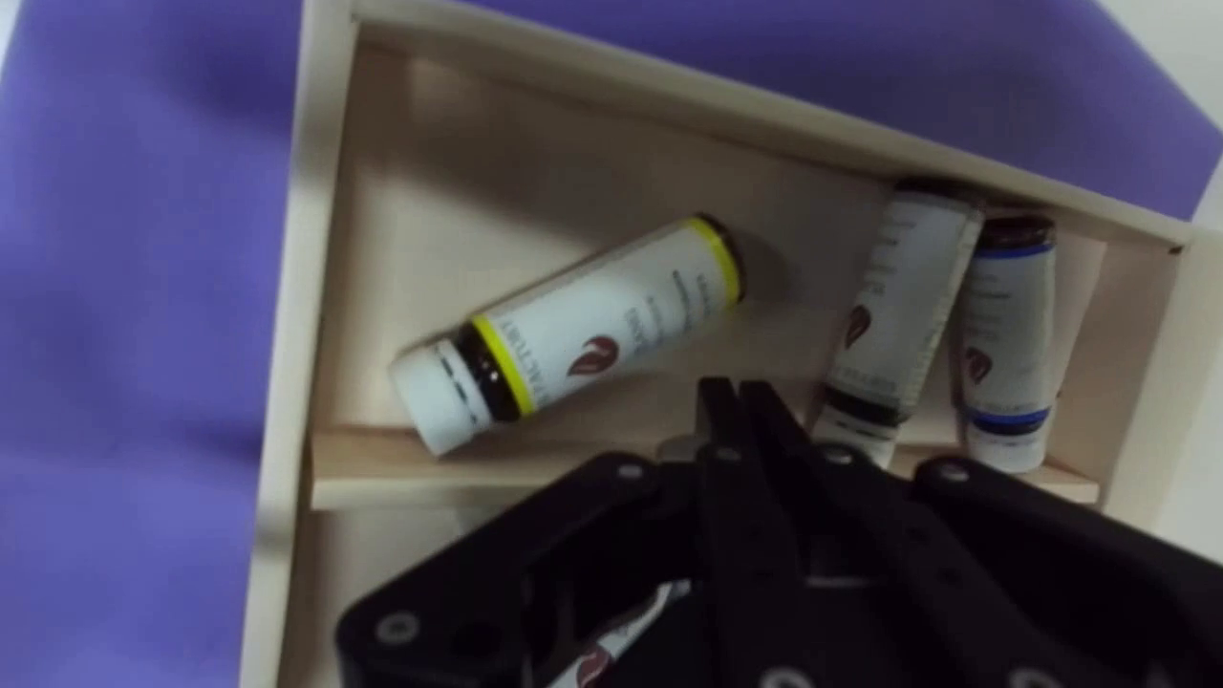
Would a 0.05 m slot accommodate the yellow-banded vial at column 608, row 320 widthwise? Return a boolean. true
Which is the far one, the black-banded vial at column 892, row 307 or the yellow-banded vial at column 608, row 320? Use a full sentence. Comparing the black-banded vial at column 892, row 307 with the yellow-banded vial at column 608, row 320, the object at greater depth is the black-banded vial.
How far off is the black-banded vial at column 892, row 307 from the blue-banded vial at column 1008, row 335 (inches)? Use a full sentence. The actual distance between the blue-banded vial at column 1008, row 335 and the black-banded vial at column 892, row 307 is close to 1.8 in.
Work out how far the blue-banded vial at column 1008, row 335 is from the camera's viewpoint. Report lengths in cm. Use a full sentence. The blue-banded vial at column 1008, row 335 appears at a camera distance of 20.6 cm.
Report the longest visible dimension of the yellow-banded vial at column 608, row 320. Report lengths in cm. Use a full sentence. The estimate for the length of the yellow-banded vial at column 608, row 320 is 8.2 cm.
